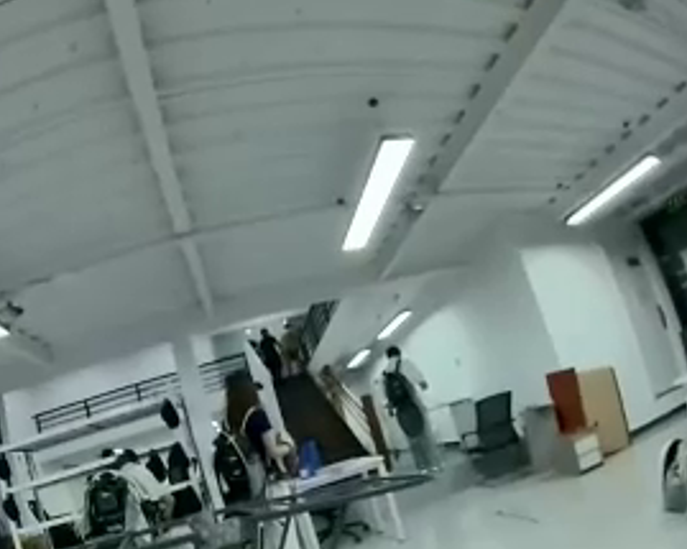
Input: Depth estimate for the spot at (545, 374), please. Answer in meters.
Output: 3.989 meters.
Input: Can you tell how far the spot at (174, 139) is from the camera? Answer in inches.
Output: 87.8 inches.
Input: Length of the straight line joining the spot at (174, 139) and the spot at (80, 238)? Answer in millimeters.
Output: 1089 millimeters.
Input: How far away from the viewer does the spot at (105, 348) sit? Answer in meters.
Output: 3.788 meters.
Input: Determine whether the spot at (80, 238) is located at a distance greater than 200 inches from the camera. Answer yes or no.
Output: No.
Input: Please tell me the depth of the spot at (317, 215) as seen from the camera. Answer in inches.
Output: 139.0 inches.
